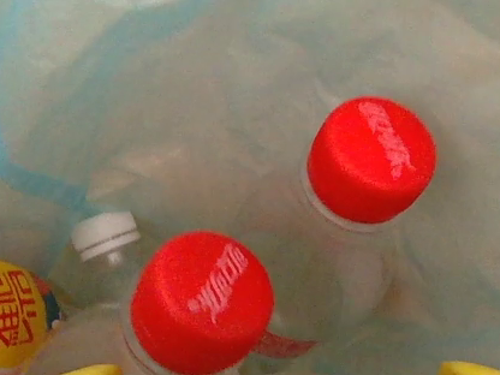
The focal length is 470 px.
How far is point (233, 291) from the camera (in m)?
0.10
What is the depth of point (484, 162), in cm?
11.3
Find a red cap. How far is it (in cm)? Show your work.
Position in the image: (201, 305)
Edges: (169, 369), (234, 240)
Size in the image = sqrt((234 - 169)^2 + (369 - 240)^2) = 144 px
Physical size: about 3.1 cm
Depth = focal length * physical size / size in the image = 470 * 3.1 / 144 = 10.1 cm
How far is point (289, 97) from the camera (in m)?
0.14
